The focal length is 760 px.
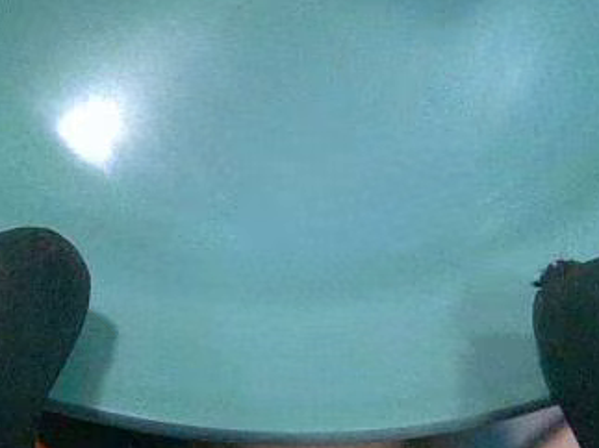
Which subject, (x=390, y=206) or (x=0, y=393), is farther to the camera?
(x=390, y=206)

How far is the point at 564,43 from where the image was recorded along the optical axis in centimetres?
15.3

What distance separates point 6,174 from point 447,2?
9.6 cm

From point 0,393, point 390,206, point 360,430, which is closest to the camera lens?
point 0,393

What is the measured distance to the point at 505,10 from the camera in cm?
15.9

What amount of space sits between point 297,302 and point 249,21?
0.224 ft

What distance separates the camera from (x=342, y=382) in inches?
4.16

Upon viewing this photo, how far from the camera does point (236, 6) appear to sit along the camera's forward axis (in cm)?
16.1

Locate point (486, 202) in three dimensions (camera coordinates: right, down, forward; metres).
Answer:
(0.032, -0.004, 0.133)

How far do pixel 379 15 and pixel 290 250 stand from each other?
0.061m

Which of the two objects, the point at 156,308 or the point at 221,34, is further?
the point at 221,34

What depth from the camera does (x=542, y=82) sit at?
0.148 m

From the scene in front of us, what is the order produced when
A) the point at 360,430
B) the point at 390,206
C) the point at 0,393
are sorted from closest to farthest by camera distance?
the point at 0,393, the point at 360,430, the point at 390,206

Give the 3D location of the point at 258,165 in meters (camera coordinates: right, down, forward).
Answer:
(-0.008, -0.011, 0.139)

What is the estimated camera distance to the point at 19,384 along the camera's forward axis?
7.8cm

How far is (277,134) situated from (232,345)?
48 mm

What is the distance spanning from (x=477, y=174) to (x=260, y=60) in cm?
4.9

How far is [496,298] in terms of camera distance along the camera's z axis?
117 mm

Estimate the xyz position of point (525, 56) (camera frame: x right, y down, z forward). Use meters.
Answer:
(0.044, -0.033, 0.152)

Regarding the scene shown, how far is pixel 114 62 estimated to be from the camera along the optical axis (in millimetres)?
152

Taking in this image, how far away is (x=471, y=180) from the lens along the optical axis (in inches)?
5.37

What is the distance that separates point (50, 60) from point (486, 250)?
0.093m

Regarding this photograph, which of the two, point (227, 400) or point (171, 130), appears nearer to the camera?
point (227, 400)
